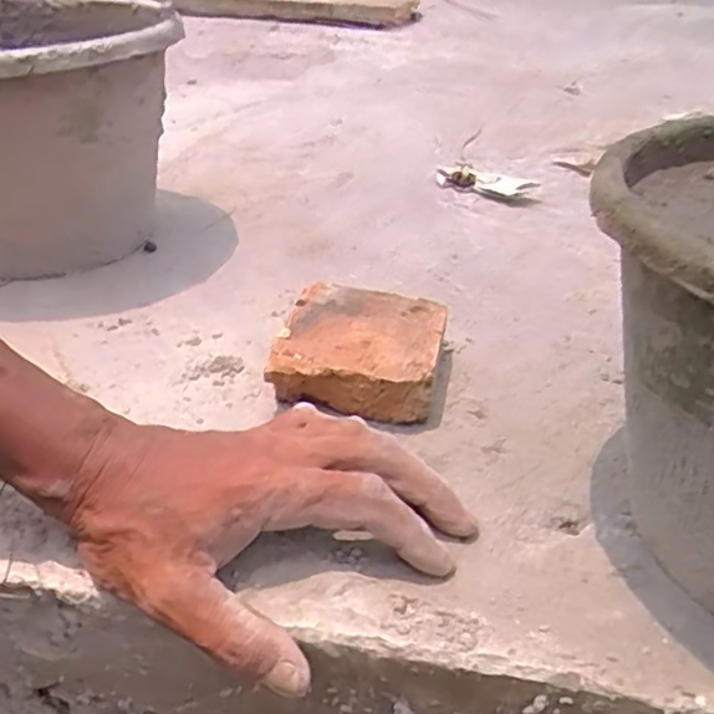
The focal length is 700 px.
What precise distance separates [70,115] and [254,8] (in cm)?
120.7

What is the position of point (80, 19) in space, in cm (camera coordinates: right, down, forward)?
(-24.1, -29.5, 61.2)

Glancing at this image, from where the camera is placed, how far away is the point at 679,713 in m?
0.28

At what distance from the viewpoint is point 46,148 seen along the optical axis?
48.3cm

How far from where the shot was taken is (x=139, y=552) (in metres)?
0.29

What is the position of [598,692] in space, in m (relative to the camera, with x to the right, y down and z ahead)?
(0.097, 0.135, 0.282)

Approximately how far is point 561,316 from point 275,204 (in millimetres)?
303

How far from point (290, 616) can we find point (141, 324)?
261mm

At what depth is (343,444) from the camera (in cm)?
32.7

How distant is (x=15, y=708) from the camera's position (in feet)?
1.31

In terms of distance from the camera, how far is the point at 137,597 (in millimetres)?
285

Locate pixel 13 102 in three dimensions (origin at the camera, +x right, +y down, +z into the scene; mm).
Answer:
(-222, -164, 454)

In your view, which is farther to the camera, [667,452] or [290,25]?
[290,25]

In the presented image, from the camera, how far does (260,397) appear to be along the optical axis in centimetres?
42.7

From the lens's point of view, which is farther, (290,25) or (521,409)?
(290,25)

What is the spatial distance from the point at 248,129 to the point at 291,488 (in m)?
0.65

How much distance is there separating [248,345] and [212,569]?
20.6 cm

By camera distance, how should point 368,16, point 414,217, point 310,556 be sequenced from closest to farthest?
1. point 310,556
2. point 414,217
3. point 368,16

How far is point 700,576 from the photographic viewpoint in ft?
1.00

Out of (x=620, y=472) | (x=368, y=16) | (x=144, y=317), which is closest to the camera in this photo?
(x=620, y=472)

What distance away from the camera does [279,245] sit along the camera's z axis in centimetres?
60.7

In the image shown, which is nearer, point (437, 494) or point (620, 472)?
point (437, 494)

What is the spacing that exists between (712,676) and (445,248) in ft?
1.30
